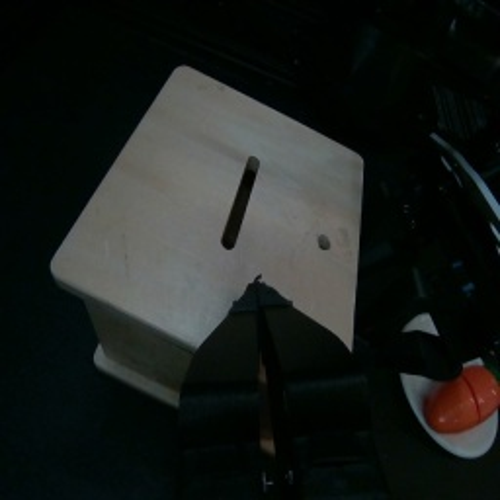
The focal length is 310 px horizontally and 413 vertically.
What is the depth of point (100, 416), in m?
0.212
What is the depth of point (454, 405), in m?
0.248
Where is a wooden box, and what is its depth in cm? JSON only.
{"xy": [147, 258], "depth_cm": 15.1}
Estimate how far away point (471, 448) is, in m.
0.257
